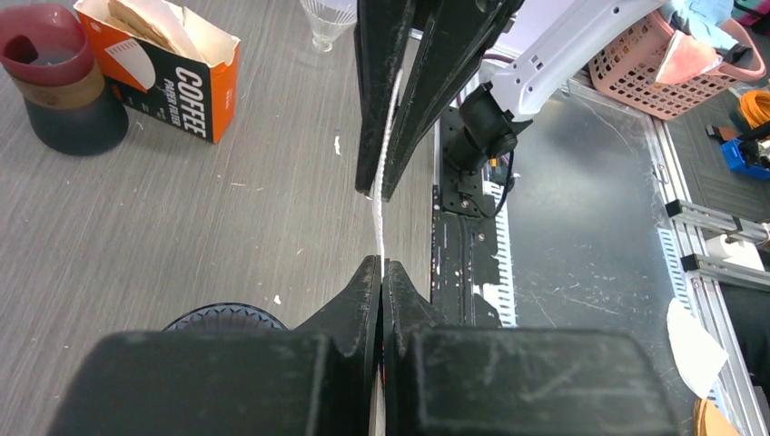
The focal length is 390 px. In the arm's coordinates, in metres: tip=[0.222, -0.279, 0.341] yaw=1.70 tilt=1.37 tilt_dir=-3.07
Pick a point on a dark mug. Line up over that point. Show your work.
Dark mug: at (59, 77)
Where the gripper would land: (292, 370)
Error right in the picture ≈ -0.244 m
Error up in the picture ≈ 0.222 m
Picture right, in the arm's axes = (cos(yaw), sin(yaw)) = (cos(1.70), sin(1.70)) = (-0.129, 0.992)
Picture up, in the arm's axes = (-sin(yaw), cos(yaw)) = (-0.992, -0.129)
Move = error right × picture right + error up × picture up = -0.244 × (-0.129, 0.992) + 0.222 × (-0.992, -0.129) = (-0.189, -0.271) m
New position = tip + move = (0.222, -0.279) + (-0.189, -0.271) = (0.033, -0.550) m
Distance to move = √((-0.189)² + (-0.271)²) = 0.330 m
Lined up already (within 0.02 m)? 0.330 ≥ 0.02, so no
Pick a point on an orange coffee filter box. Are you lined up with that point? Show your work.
Orange coffee filter box: at (163, 68)
Where the gripper would land: (292, 370)
Error right in the picture ≈ -0.175 m
Error up in the picture ≈ 0.275 m
Picture right, in the arm's axes = (cos(yaw), sin(yaw)) = (cos(1.70), sin(1.70)) = (-0.129, 0.992)
Picture up, in the arm's axes = (-sin(yaw), cos(yaw)) = (-0.992, -0.129)
Move = error right × picture right + error up × picture up = -0.175 × (-0.129, 0.992) + 0.275 × (-0.992, -0.129) = (-0.250, -0.209) m
New position = tip + move = (0.222, -0.279) + (-0.250, -0.209) = (-0.028, -0.488) m
Distance to move = √((-0.250)² + (-0.209)²) = 0.326 m
Lined up (within 0.02 m)? 0.326 ≥ 0.02, so no
